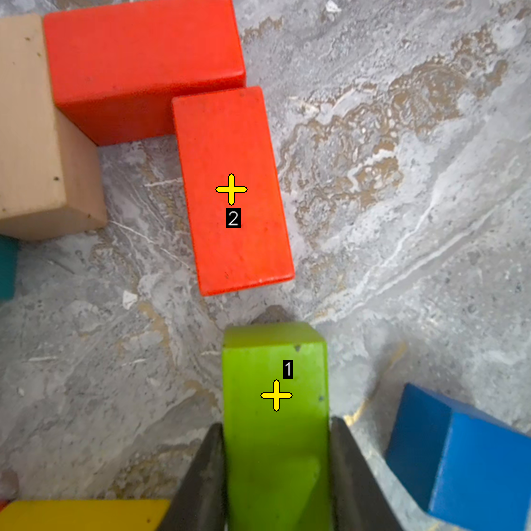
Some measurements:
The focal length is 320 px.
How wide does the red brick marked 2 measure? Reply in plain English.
The red brick marked 2 is roughly 3 centimeters across.
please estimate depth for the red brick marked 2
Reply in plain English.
The depth of the red brick marked 2 is 10 centimeters.
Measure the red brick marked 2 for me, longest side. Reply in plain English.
Based on the photo, the length of the red brick marked 2 is estimated at 6 centimeters.
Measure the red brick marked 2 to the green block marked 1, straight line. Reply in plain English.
Measured in 3D, the distance from the red brick marked 2 to the green block marked 1 is 6 centimeters.
